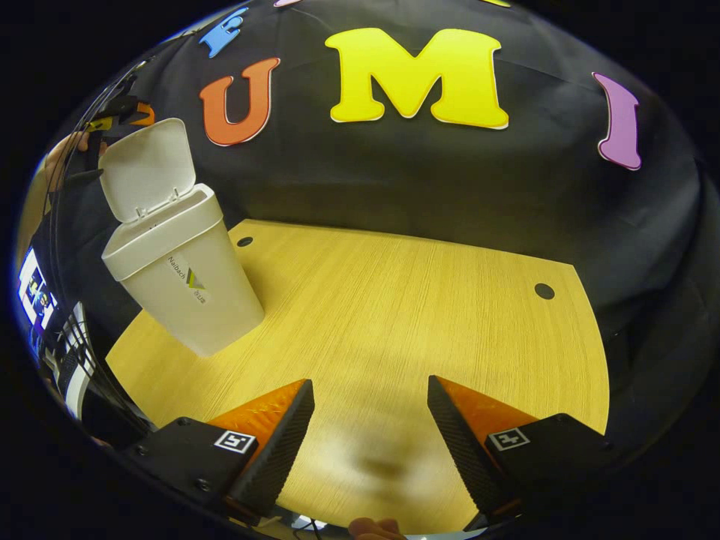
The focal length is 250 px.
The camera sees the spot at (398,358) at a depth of 36 cm.
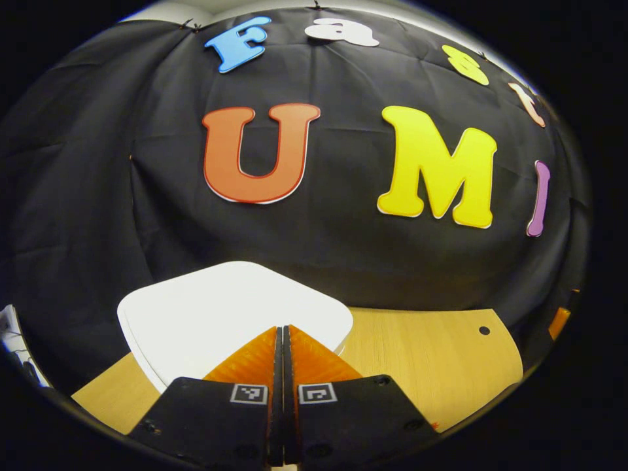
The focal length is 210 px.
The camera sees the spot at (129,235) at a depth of 47 cm.
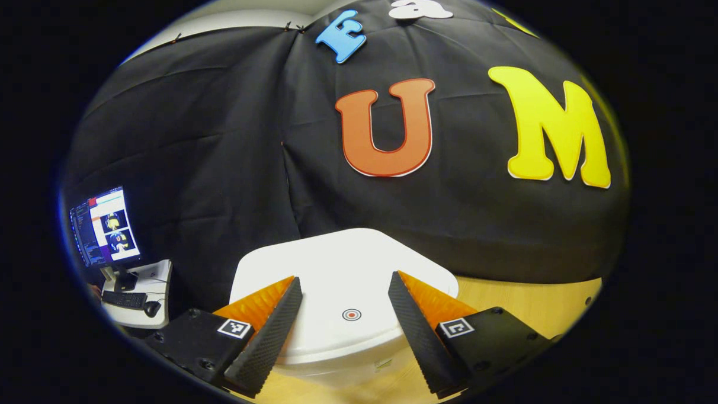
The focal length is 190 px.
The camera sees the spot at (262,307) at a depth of 9 cm.
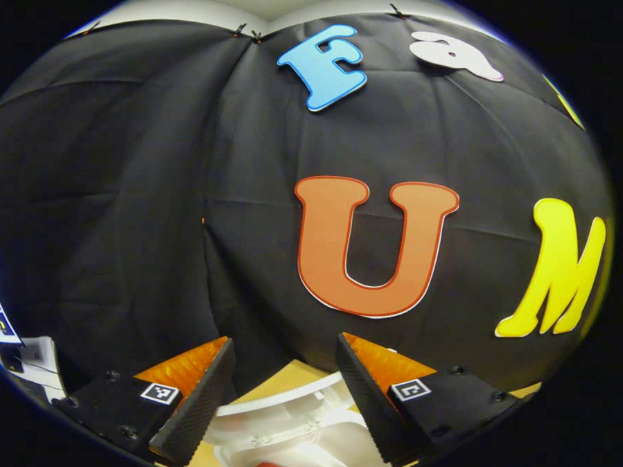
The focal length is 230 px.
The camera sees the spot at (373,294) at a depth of 37 cm.
